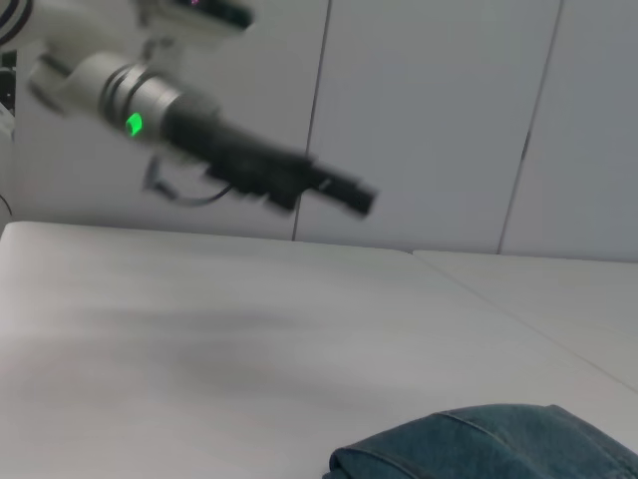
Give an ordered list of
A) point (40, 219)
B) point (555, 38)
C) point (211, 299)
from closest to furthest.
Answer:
point (211, 299) → point (40, 219) → point (555, 38)

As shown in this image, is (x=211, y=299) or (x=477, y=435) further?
(x=211, y=299)

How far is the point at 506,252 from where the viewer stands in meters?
1.10

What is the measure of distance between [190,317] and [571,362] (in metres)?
0.40

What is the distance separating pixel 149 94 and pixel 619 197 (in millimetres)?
974

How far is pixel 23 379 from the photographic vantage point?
430 millimetres

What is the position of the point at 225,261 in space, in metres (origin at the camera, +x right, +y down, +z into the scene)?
(-0.128, 0.027, 0.776)

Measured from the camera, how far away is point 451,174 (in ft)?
3.27

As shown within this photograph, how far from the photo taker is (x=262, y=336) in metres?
0.57

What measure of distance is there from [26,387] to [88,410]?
0.05 metres

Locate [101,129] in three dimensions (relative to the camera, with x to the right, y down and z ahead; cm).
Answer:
(-29.8, -14.8, 80.8)

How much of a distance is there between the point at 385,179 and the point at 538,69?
0.31 m

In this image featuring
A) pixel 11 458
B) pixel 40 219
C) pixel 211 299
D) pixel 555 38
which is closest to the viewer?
pixel 11 458

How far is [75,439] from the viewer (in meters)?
0.37

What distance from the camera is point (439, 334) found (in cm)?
65.0

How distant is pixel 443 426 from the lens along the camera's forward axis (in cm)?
37.9

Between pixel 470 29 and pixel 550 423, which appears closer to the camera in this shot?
pixel 550 423

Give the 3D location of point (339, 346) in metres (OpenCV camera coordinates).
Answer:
(0.013, 0.101, 0.573)

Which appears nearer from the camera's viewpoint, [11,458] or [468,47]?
[11,458]

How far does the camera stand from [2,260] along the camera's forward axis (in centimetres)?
64.8

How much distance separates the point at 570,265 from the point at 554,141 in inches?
9.09

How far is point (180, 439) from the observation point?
39.1 cm

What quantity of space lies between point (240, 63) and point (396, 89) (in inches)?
9.46
